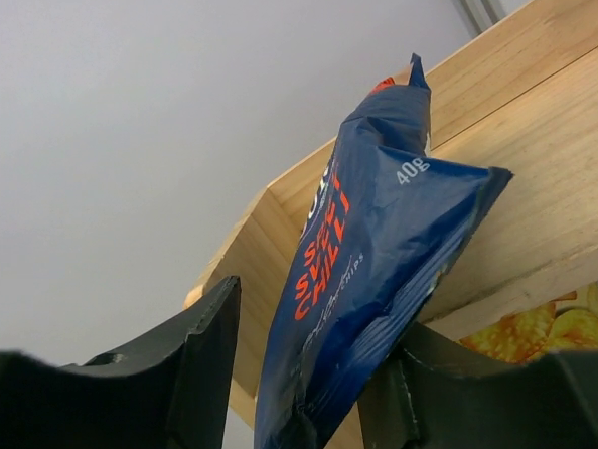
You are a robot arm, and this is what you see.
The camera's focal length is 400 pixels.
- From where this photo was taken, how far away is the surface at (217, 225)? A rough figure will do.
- 19 inches.
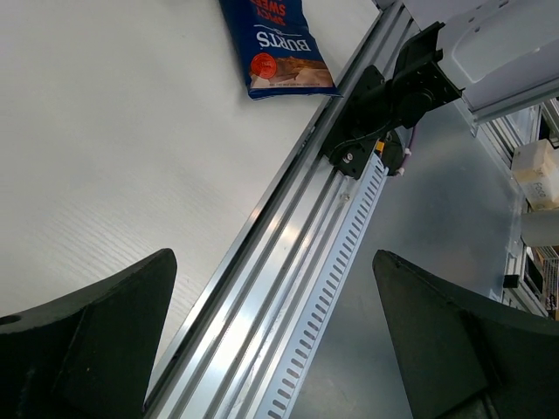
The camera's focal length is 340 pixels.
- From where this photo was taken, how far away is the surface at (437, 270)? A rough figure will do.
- 22 inches.
